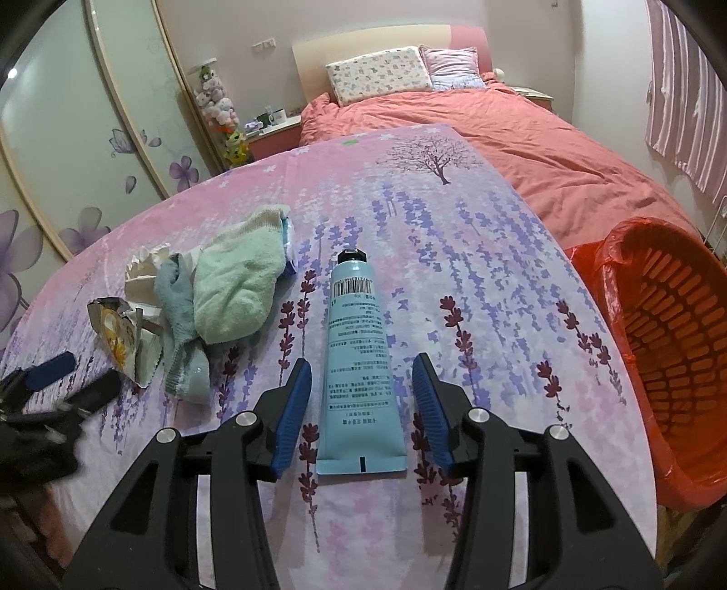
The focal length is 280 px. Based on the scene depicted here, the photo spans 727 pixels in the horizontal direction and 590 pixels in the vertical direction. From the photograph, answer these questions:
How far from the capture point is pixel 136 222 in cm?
36.9

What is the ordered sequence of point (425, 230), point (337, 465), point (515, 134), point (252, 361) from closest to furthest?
point (337, 465), point (252, 361), point (425, 230), point (515, 134)

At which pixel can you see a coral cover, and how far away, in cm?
(500, 132), 89.6 cm

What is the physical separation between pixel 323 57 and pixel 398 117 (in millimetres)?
894

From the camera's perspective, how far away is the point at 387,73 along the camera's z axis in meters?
1.387

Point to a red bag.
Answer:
(672,344)

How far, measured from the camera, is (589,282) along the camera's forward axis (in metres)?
0.154

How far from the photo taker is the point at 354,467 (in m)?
0.096

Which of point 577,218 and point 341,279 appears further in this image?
point 577,218

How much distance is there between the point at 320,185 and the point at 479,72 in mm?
2118

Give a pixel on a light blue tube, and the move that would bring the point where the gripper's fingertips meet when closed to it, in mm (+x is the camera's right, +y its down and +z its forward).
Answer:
(358,354), offset (-3, -11, -10)

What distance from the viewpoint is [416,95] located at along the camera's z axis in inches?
54.49

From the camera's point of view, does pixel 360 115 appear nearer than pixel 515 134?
No

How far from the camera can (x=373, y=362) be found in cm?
11.8

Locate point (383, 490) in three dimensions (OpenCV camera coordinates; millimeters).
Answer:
(8, 78, 92)

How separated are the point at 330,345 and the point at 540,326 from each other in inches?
4.13

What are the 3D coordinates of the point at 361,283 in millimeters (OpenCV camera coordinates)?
(-1, -6, 143)

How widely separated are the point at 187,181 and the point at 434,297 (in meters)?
1.945

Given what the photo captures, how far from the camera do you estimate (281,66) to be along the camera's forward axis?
142.2 centimetres

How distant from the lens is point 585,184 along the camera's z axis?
1.899 feet
